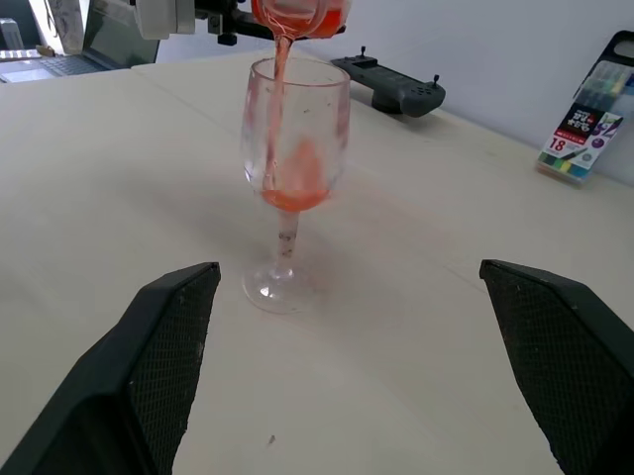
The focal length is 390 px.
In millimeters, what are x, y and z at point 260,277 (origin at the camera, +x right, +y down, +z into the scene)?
(-43, 33, 329)

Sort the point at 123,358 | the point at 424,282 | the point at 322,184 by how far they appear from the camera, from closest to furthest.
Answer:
the point at 123,358
the point at 322,184
the point at 424,282

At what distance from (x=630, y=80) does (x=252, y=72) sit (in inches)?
21.21

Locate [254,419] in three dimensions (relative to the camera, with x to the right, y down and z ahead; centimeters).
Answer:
(-3.4, 10.9, 23.4)

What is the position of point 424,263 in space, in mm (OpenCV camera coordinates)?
(107, 24, 370)

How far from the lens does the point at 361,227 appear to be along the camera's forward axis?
1.319 ft

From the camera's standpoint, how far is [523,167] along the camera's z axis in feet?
1.869

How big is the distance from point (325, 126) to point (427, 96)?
431mm

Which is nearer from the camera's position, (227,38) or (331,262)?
(227,38)

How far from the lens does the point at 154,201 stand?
0.391 metres

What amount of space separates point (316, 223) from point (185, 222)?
0.419 feet

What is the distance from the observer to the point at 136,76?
65.2cm

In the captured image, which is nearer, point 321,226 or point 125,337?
point 125,337

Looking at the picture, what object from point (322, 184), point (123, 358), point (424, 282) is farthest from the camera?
point (424, 282)

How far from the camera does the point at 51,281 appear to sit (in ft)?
0.972

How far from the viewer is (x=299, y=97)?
0.684 feet

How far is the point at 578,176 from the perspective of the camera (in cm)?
52.3

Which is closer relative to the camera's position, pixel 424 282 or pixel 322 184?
pixel 322 184

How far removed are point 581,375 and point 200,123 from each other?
0.549 m

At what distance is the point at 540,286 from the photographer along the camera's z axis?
7.9cm

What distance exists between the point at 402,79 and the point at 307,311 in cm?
48.6

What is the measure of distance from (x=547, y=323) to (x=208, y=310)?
7.5 cm

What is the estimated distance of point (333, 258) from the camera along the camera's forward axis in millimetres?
359
